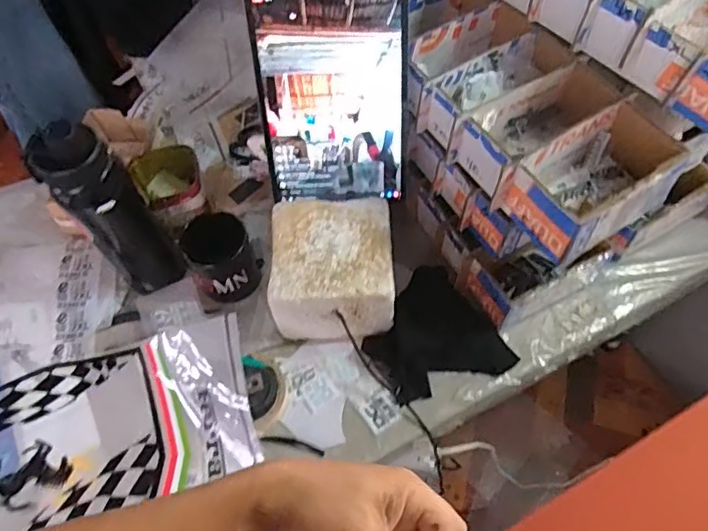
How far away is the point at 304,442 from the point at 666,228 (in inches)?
21.10

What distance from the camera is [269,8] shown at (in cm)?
55.5

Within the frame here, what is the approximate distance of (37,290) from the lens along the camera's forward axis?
2.419 feet

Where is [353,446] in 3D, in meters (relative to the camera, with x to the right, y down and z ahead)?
(0.000, 0.205, 0.630)

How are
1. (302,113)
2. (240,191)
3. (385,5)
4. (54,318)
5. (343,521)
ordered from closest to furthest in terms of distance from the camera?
(343,521) → (385,5) → (302,113) → (54,318) → (240,191)

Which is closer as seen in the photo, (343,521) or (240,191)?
(343,521)

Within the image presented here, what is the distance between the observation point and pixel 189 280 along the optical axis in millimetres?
734

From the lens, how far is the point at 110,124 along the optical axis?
33.14 inches

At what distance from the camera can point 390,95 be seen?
60.7cm

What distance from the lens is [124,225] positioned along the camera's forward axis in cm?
69.8

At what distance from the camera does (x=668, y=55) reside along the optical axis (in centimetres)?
53.0

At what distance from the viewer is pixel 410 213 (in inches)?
29.40

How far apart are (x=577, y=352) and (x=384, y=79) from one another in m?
0.400

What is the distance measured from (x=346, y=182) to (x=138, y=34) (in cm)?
71.0

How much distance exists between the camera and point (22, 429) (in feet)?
2.144

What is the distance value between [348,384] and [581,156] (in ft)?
1.217

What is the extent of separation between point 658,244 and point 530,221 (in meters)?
0.288

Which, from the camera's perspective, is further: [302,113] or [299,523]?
[302,113]

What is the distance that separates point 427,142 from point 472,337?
25.2 centimetres

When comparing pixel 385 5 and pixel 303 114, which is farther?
pixel 303 114

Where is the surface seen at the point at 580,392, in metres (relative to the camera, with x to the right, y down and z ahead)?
(0.557, 0.311, 1.352)

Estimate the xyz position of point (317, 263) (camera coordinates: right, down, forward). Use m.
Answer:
(-0.041, -0.003, 0.624)

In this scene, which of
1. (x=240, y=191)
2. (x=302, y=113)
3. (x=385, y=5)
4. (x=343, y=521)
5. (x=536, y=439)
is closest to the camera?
(x=343, y=521)
